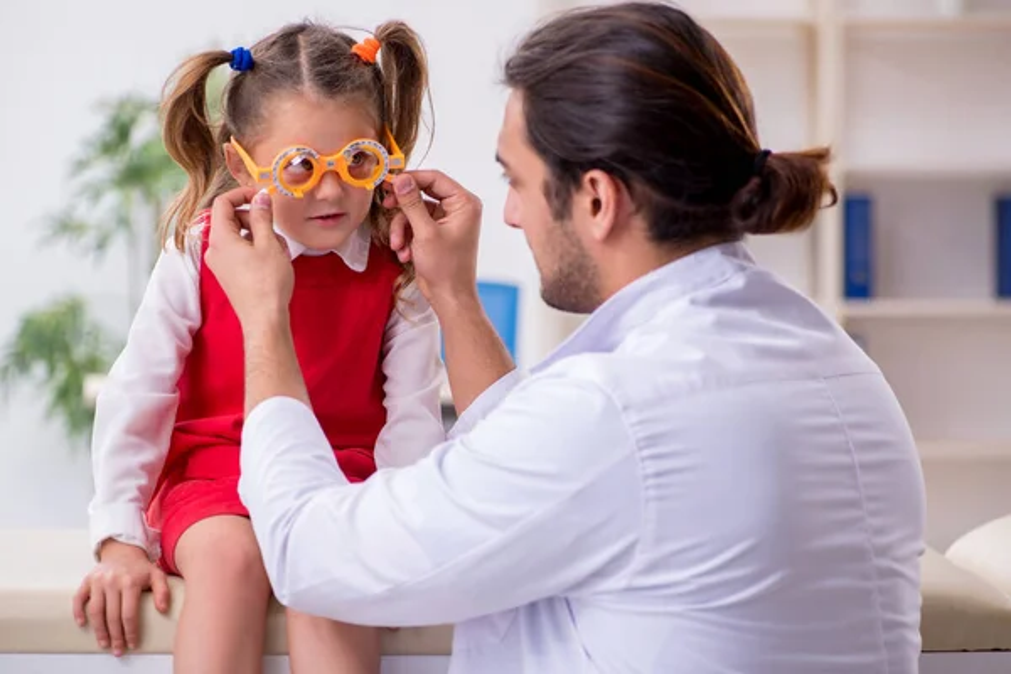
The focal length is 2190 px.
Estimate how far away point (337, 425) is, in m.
2.72
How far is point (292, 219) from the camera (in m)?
2.66
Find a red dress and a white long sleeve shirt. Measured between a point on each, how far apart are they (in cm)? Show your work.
Red dress: at (326, 371), depth ≈ 271.9 cm
White long sleeve shirt: at (164, 363), depth ≈ 262.9 cm
Offset in the image plane ≈ 18.8 cm
Depth offset = 271.9 − 262.9 = 9.0 cm
Distance = √(offset in the image plane² + depth offset²) = √(18.8² + 9.0²) = 20.8 cm
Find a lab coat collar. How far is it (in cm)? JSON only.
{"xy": [649, 299], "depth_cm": 225.7}
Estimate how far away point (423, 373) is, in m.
2.73
